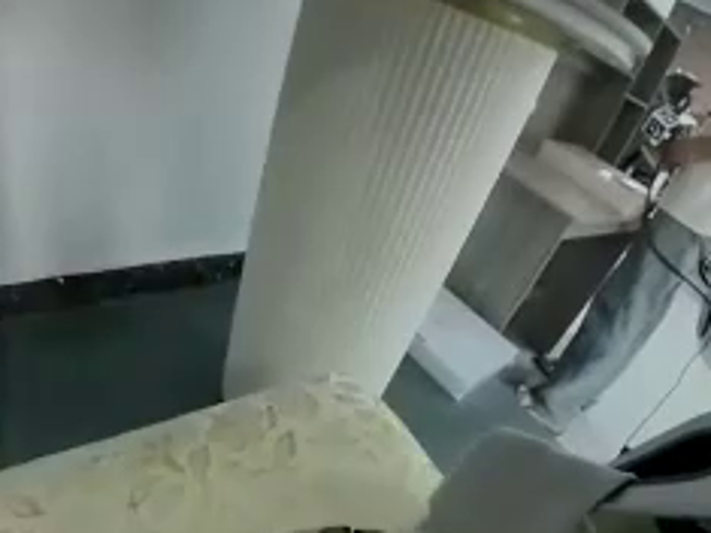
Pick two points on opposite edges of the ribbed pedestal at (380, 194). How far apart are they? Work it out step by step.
Physical span ≈ 25.2 cm
Edges: (266, 167), (472, 216)
Apparent span = √((472 − 266)² + (216 − 167)²) = 212 px
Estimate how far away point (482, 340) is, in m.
1.163
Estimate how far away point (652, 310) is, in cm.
128.7
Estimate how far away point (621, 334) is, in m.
1.354
